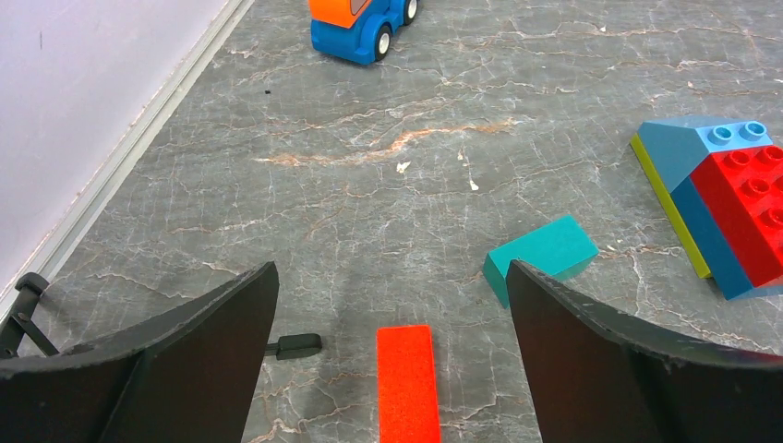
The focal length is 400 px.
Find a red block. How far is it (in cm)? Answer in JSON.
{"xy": [406, 383], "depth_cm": 17.3}
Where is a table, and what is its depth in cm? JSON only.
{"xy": [388, 157], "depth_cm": 26.6}
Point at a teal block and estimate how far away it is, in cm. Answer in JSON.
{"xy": [540, 254], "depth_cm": 19.9}
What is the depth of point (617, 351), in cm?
7.6
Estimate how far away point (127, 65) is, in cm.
33.8
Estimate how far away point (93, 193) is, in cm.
30.7
